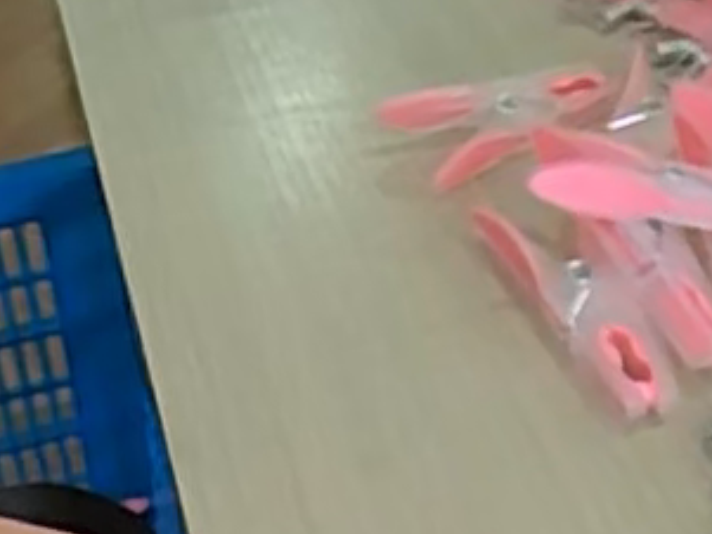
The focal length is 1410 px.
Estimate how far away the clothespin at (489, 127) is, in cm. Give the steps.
Edge pixels: (381, 126), (612, 90)
Actual span ≈ 7.5 cm
Span in pixels = √((612 - 381)² + (126 - 90)²) = 234 px
Distance from the camera = focal length · actual span / span in pixels = 1410 · 7.5 / 234 = 45.2 cm
